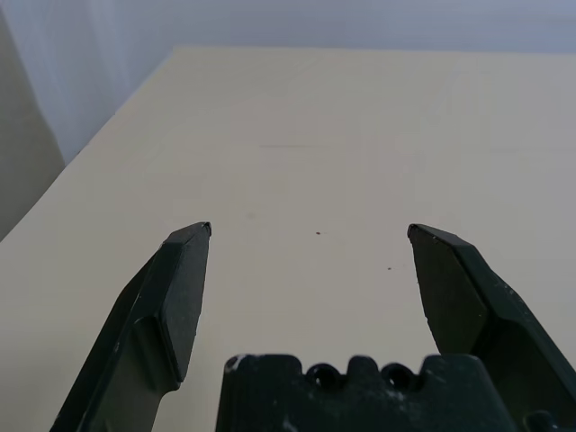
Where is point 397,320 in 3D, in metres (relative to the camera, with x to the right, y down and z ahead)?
(0.077, 0.072, 0.248)

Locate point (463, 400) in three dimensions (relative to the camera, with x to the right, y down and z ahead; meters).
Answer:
(0.028, 0.030, 0.057)

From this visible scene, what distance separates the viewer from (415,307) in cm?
25.7

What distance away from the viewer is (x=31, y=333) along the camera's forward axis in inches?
9.37

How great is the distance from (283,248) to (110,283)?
14.0 cm

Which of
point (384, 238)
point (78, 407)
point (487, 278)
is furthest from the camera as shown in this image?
point (384, 238)

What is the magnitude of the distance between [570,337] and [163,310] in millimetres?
278

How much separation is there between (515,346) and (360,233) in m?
0.25

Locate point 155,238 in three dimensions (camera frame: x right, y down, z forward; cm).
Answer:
(-11.7, 1.8, 31.3)

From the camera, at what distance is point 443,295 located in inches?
3.95

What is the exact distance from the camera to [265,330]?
0.24 m

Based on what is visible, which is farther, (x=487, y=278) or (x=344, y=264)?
(x=344, y=264)

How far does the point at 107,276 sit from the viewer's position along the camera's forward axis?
0.28 meters

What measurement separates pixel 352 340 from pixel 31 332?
216 millimetres

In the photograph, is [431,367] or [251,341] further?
[251,341]

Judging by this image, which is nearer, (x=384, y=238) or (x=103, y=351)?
(x=103, y=351)

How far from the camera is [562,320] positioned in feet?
0.82

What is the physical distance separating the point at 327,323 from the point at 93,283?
181mm

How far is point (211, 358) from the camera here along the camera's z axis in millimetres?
224

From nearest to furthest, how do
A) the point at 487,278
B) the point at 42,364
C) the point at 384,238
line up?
the point at 487,278, the point at 42,364, the point at 384,238

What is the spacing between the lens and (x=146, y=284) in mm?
86

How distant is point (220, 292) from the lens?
0.880 ft

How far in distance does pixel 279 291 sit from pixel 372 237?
103 mm
